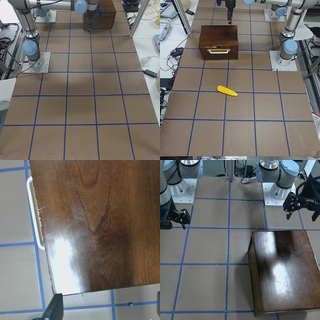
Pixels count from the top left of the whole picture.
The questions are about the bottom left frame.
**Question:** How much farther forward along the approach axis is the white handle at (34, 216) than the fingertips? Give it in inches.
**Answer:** Looks like 8.1 in.

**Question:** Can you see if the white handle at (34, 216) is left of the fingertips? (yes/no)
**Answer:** yes

